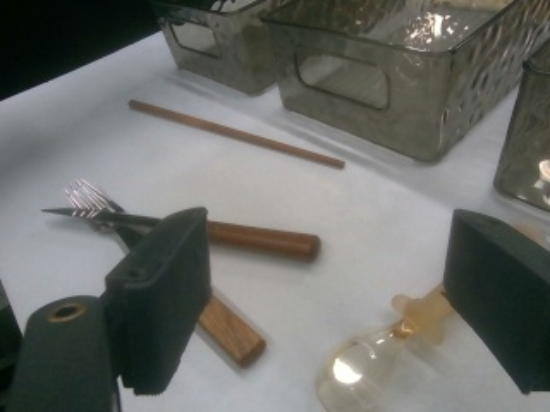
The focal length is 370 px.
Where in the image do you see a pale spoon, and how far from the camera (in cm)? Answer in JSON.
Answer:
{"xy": [377, 356], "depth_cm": 16.4}

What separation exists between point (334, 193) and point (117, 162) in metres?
0.191

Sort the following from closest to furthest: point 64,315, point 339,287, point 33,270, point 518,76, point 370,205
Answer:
point 64,315, point 339,287, point 370,205, point 33,270, point 518,76

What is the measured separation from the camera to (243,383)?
169 millimetres

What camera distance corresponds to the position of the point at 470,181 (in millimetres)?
225

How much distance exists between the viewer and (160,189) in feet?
0.930

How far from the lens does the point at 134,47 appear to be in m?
0.518

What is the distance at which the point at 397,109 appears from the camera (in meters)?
0.228

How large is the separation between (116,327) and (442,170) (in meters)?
0.223

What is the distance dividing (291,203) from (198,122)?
0.144m

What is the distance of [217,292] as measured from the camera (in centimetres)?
20.7

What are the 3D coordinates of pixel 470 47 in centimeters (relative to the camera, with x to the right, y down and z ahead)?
(10.6, -8.6, 19.6)

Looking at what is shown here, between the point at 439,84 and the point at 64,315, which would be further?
the point at 439,84

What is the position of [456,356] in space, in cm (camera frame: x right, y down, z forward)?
(7.9, 6.5, 15.7)

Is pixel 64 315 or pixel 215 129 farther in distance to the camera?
pixel 215 129

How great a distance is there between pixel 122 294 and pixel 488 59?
0.246 m

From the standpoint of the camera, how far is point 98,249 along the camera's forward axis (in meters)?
0.251

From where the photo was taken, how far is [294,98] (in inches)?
12.07
